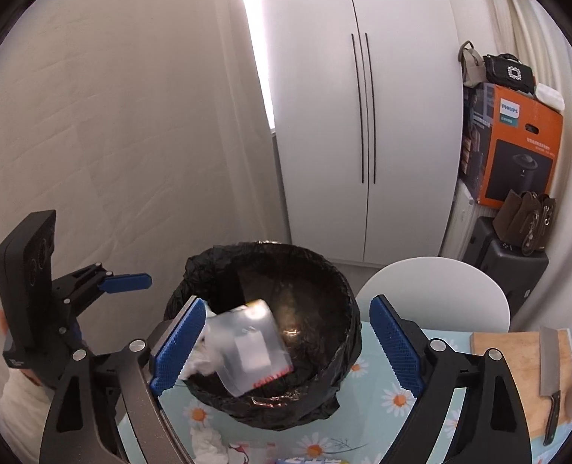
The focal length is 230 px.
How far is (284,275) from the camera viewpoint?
14.58 inches

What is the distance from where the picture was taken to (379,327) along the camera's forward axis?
99 mm

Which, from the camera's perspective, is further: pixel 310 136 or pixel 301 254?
pixel 310 136

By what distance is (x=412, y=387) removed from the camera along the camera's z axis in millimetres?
61

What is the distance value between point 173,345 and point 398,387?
38.1cm

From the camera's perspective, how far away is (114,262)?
0.462 m

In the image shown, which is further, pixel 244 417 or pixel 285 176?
pixel 285 176

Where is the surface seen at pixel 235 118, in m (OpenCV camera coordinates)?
(-0.207, -0.471, 0.858)

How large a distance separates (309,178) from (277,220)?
320 millimetres

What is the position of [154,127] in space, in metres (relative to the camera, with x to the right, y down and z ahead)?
(-0.369, -0.296, 0.521)

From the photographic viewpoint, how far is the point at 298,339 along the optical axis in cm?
38.0

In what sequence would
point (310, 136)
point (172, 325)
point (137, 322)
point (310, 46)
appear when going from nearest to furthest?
point (172, 325), point (137, 322), point (310, 46), point (310, 136)

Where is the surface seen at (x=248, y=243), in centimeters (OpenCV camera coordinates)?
(-5.8, 1.7, 35.1)

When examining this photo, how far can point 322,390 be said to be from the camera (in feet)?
0.551

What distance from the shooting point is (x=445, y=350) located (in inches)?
2.45

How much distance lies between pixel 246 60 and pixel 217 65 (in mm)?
230

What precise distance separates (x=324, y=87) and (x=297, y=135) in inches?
12.24

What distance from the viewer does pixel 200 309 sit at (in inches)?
4.24

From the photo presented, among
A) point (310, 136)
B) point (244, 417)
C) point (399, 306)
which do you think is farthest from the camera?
point (310, 136)

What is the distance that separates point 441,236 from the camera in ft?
3.776

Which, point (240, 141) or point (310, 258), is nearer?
point (310, 258)

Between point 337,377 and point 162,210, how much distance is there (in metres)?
0.622

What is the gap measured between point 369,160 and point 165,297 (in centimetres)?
109.6
